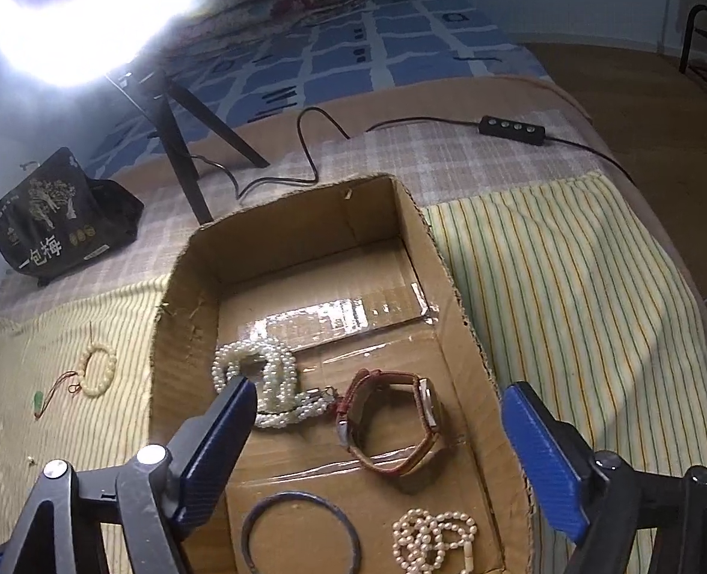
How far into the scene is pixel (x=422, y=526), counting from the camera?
0.160 meters
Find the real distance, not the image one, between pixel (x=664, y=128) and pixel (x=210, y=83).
1.292 meters
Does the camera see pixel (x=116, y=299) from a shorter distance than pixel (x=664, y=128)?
Yes
